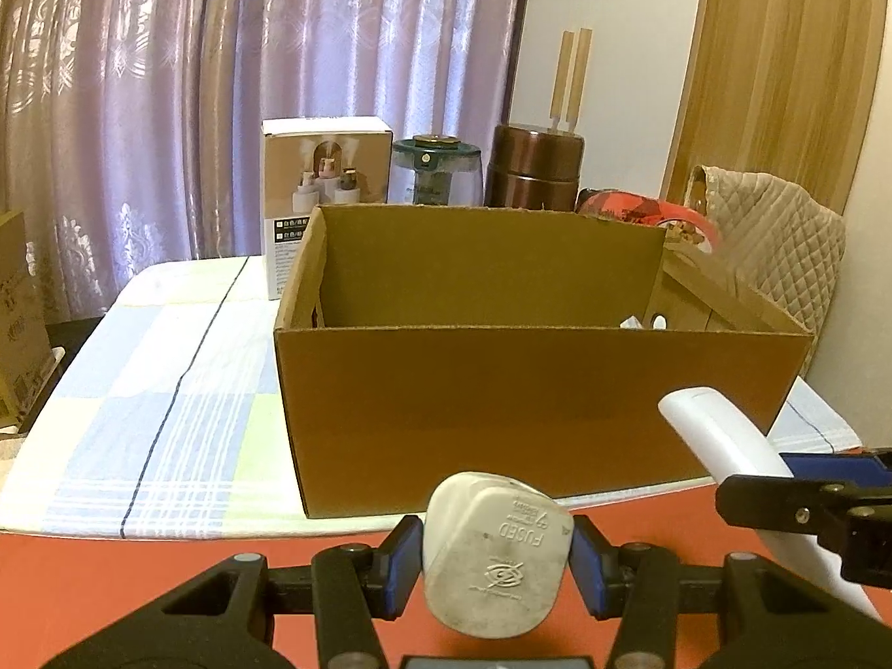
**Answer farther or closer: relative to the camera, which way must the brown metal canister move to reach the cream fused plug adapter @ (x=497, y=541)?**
Closer.

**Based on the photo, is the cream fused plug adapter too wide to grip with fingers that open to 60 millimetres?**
No.

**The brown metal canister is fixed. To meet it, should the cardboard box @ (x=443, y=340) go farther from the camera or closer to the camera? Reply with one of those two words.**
Farther.

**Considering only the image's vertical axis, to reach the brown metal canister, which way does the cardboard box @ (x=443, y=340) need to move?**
Up.

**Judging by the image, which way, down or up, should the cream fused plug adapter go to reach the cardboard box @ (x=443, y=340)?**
Up.

